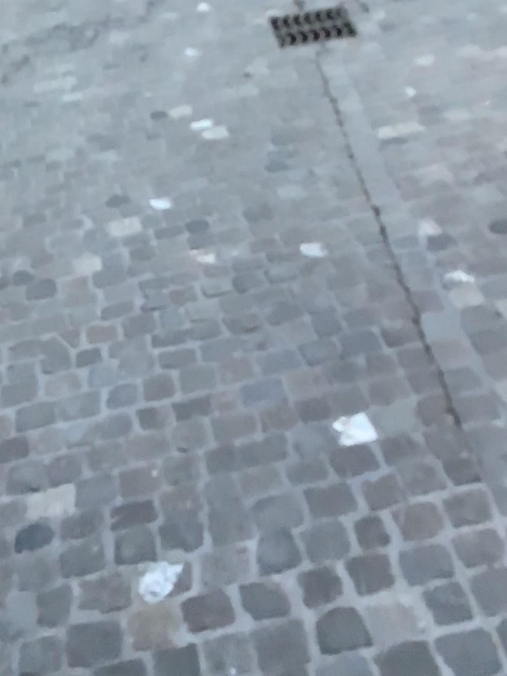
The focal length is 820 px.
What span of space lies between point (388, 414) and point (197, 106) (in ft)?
6.92

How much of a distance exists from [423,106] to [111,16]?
92.6 inches

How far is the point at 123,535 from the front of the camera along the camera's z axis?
166 centimetres

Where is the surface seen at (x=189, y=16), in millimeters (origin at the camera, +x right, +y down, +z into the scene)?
(-355, -1778, 4649)

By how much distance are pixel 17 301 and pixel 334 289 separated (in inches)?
37.1

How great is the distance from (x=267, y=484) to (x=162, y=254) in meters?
1.07

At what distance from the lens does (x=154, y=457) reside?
185 cm

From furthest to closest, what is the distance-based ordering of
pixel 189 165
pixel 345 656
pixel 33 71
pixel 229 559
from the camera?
pixel 33 71 → pixel 189 165 → pixel 229 559 → pixel 345 656

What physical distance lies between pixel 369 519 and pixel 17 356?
43.4 inches

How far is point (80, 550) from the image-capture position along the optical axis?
1.64 meters

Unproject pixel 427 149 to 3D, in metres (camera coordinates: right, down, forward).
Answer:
(0.62, -0.66, 2.95)

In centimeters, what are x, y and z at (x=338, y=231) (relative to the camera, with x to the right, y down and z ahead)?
(26, -33, 258)

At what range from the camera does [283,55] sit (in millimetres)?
3969

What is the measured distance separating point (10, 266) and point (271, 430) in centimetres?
119

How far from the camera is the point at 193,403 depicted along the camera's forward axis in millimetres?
1990

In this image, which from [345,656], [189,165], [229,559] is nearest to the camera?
[345,656]

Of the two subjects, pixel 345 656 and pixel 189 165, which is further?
pixel 189 165

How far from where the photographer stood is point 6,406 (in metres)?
2.05

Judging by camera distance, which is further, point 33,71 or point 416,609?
point 33,71

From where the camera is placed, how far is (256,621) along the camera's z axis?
1462 millimetres

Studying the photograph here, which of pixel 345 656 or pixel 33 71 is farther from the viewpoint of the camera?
pixel 33 71

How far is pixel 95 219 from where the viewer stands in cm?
282

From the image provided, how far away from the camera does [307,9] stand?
14.8ft
